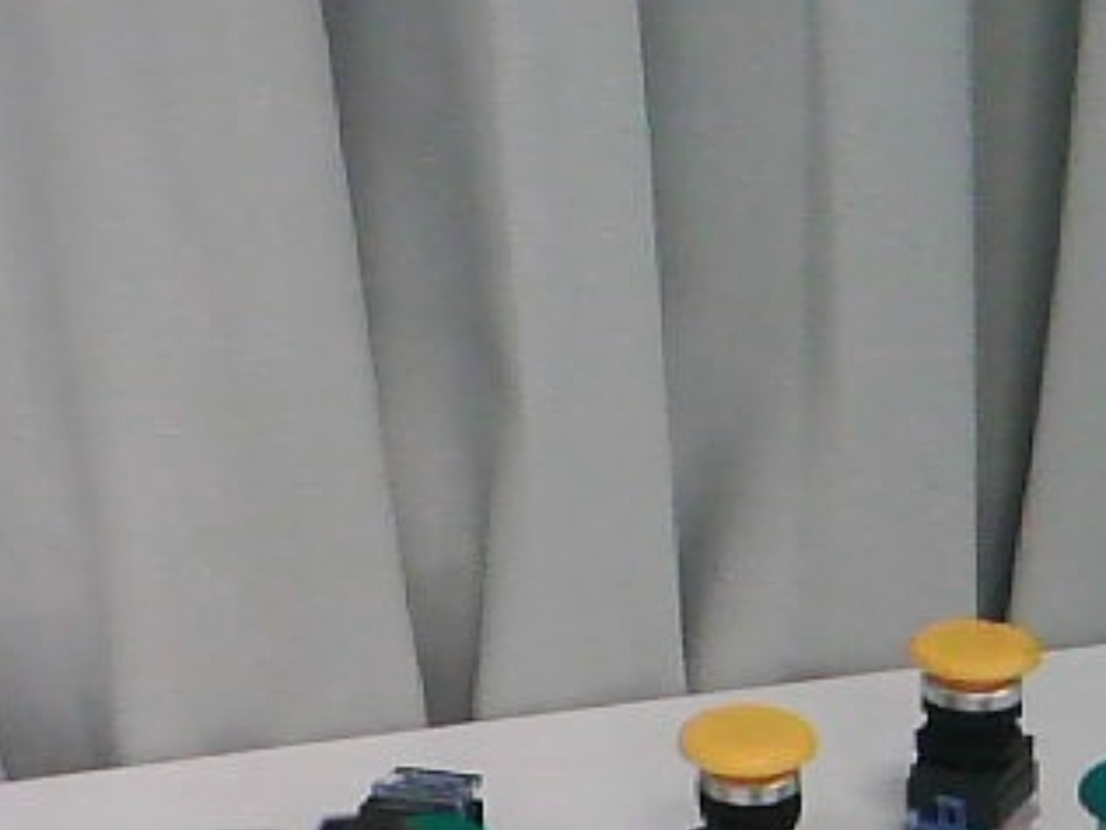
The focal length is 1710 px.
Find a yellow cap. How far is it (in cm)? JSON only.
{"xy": [743, 740], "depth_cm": 48.7}
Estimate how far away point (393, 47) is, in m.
0.609
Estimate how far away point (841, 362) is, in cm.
63.9
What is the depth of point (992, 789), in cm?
52.6
